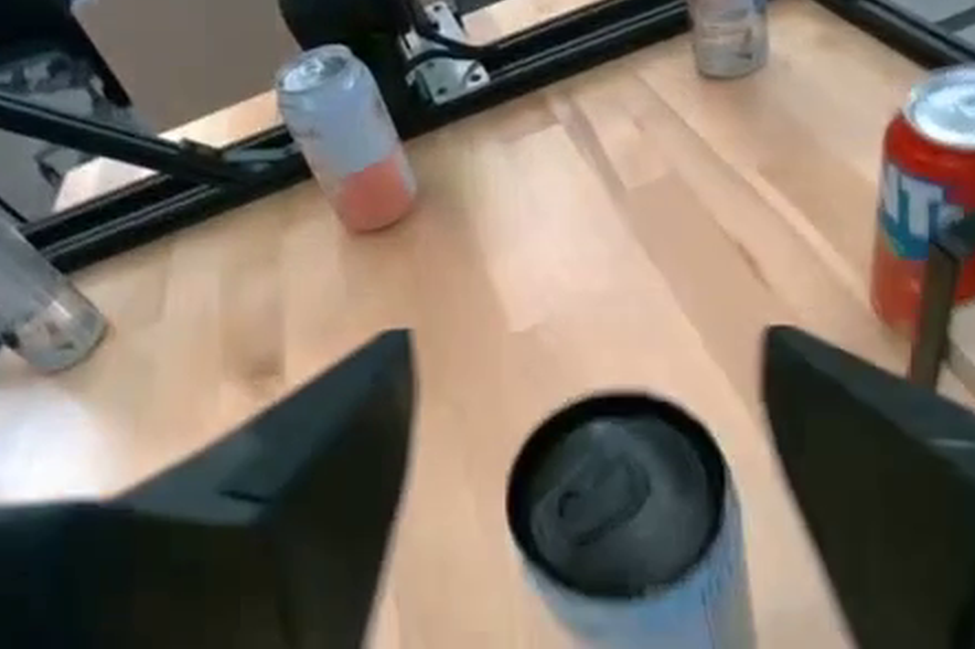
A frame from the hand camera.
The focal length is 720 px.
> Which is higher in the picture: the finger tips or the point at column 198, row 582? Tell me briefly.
The finger tips are higher in the picture.
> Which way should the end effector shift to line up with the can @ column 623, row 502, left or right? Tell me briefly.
I'd say right.
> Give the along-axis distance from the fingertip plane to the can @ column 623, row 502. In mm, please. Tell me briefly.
I'd say 42 mm.
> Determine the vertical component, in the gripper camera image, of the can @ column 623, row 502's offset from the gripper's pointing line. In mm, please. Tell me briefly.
Shift 59 mm down to line up.
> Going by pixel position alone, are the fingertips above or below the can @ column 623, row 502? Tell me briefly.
In the 2D image, the fingertips are above the can @ column 623, row 502.
